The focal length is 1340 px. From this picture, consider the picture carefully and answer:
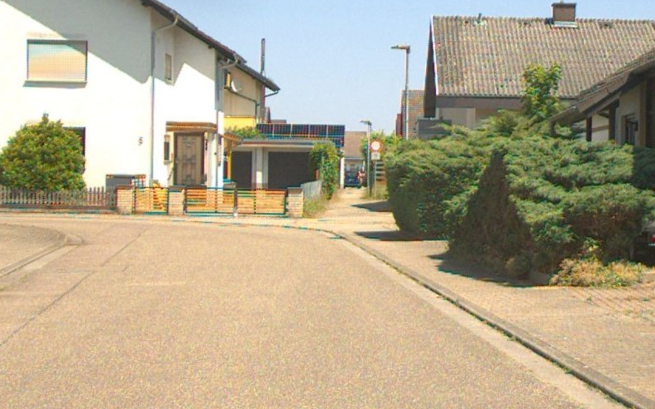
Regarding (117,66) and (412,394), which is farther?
(117,66)

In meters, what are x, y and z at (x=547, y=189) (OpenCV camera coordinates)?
(3.19, -0.21, 19.36)

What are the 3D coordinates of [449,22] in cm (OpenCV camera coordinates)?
(469, -674, 5159)

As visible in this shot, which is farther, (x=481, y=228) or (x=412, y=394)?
(x=481, y=228)

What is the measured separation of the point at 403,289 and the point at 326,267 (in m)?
3.50

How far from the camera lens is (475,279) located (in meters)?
19.5

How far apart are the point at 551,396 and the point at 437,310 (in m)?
5.74

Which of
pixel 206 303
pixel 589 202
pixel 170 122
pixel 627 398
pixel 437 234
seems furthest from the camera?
pixel 170 122

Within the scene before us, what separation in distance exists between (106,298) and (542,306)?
515cm

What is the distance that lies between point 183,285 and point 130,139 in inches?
1114

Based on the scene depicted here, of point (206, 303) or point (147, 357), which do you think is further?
point (206, 303)

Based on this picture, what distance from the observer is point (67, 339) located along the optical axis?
1250 cm

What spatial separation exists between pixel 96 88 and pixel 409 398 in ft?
124

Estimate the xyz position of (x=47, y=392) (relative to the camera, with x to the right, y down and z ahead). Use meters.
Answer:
(-1.93, 1.25, 9.56)

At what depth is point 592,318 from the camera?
1395 centimetres

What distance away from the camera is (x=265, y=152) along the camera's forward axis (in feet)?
220

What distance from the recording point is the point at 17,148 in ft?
142

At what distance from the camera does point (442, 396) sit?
9389 mm

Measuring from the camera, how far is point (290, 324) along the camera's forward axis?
13.5 metres

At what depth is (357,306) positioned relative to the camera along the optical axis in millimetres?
15449

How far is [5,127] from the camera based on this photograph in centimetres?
4588

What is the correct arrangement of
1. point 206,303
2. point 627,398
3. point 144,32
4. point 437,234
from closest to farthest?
point 627,398
point 206,303
point 437,234
point 144,32

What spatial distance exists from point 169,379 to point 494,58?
4000 centimetres
